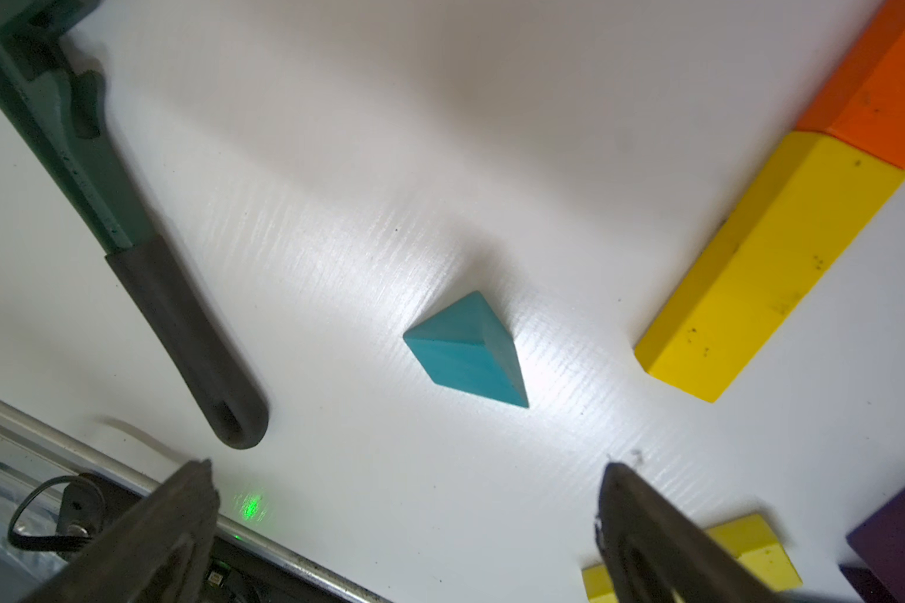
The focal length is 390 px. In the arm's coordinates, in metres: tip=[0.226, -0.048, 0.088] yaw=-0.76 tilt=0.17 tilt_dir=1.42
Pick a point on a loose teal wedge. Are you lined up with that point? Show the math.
Loose teal wedge: at (466, 352)
Where the gripper would land: (422, 334)
Error right in the picture ≈ 0.016 m
Error up in the picture ≈ 0.005 m, after correcting for the viewing angle (in raw pixels, the point is below the landing spot)
Picture right, in the arm's axes = (cos(yaw), sin(yaw)) = (cos(-0.76), sin(-0.76)) = (0.725, -0.689)
Picture up, in the arm's axes = (-sin(yaw), cos(yaw)) = (0.689, 0.725)
Move = error right × picture right + error up × picture up = 0.016 × (0.725, -0.689) + 0.005 × (0.689, 0.725) = (0.015, -0.007) m
Target = tip + move = (0.226, -0.048) + (0.015, -0.007) = (0.241, -0.055) m
Length of the move = √(0.015² + (-0.007)²) = 0.017 m
Lined up (within 0.02 m)? 0.017 < 0.02, so yes
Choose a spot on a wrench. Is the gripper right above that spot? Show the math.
Wrench: at (87, 153)
Where the gripper would land: (422, 334)
Error right in the picture ≈ -0.130 m
Error up in the picture ≈ 0.067 m
Picture right, in the arm's axes = (cos(yaw), sin(yaw)) = (cos(-0.76), sin(-0.76)) = (0.725, -0.689)
Picture up, in the arm's axes = (-sin(yaw), cos(yaw)) = (0.689, 0.725)
Move = error right × picture right + error up × picture up = -0.130 × (0.725, -0.689) + 0.067 × (0.689, 0.725) = (-0.048, 0.138) m
Target = tip + move = (0.226, -0.048) + (-0.048, 0.138) = (0.178, 0.090) m
Length of the move = √((-0.048)² + 0.138²) = 0.146 m
Lined up (within 0.02 m)? 0.146 ≥ 0.02, so no
